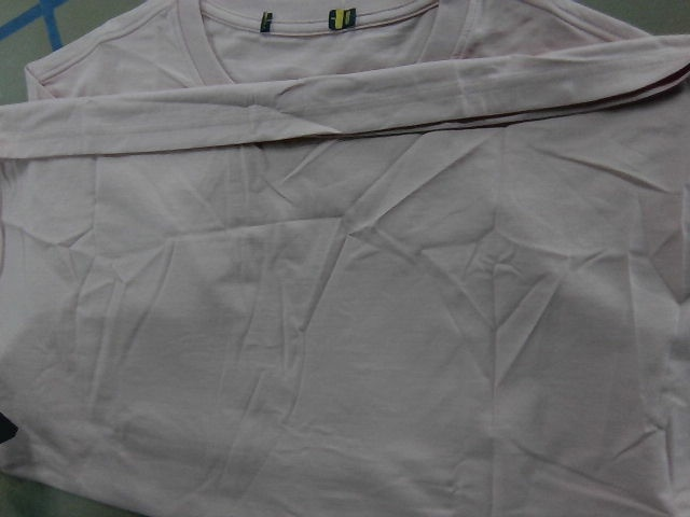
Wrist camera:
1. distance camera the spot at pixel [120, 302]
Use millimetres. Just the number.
346
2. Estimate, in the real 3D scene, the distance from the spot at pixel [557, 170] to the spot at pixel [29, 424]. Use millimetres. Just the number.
399
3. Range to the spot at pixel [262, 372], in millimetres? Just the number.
315
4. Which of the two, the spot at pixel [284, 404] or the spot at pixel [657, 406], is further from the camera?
spot at pixel [284, 404]
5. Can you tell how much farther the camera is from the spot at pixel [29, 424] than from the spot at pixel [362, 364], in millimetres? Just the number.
68
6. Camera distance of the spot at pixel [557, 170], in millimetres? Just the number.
268
